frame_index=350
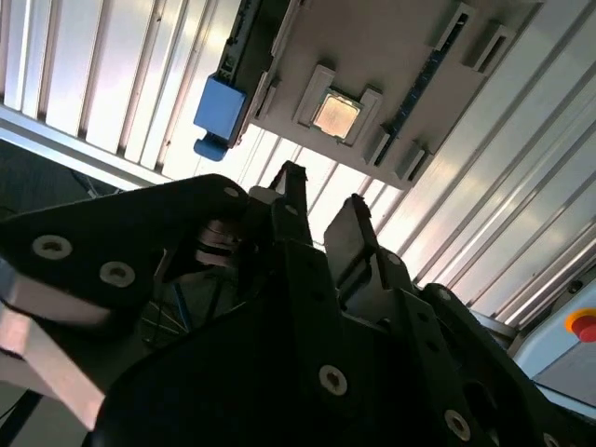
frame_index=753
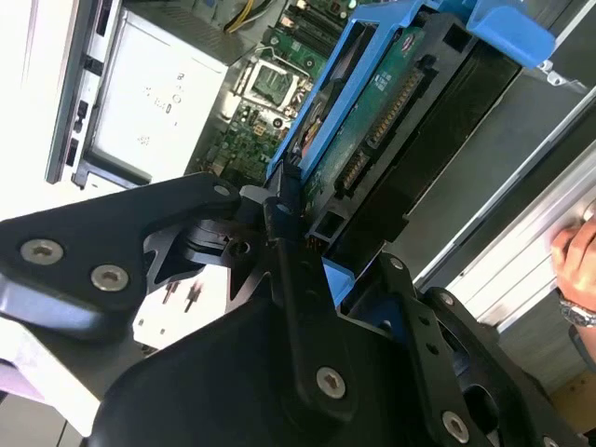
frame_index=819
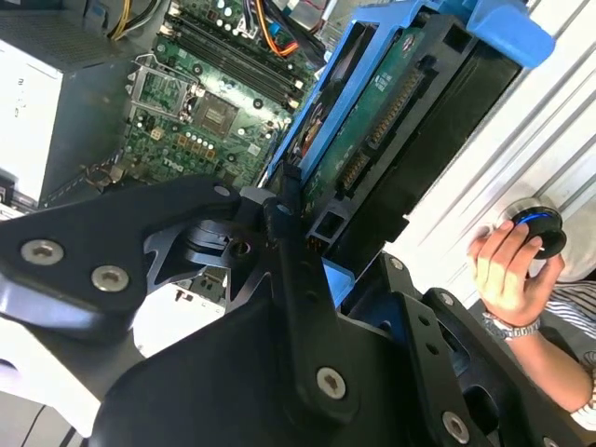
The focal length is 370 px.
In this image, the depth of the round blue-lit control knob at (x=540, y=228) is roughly 43.2 cm.
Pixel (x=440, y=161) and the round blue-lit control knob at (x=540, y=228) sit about 40.8 cm from each other.
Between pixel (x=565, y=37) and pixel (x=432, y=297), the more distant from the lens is pixel (x=565, y=37).
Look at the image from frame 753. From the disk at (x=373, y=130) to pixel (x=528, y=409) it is 8.3 cm.
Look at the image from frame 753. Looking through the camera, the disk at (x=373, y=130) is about 11.3 cm away.
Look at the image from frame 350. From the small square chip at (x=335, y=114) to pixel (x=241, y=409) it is 29.7 cm.
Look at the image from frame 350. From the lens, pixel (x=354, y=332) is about 9.0 cm away.
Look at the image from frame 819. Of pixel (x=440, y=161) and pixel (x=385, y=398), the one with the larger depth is pixel (x=440, y=161).
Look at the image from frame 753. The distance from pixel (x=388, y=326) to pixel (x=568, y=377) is 257.2 cm.
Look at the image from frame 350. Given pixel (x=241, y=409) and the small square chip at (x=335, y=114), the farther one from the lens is the small square chip at (x=335, y=114).
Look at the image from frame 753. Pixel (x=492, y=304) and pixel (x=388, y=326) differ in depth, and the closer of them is pixel (x=388, y=326).
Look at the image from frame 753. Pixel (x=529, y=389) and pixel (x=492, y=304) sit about 56.1 cm from each other.
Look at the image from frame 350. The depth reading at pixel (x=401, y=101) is 33.2 cm.
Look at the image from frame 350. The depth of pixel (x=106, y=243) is 7.7 cm.
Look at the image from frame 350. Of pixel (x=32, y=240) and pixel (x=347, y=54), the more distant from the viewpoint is pixel (x=347, y=54).
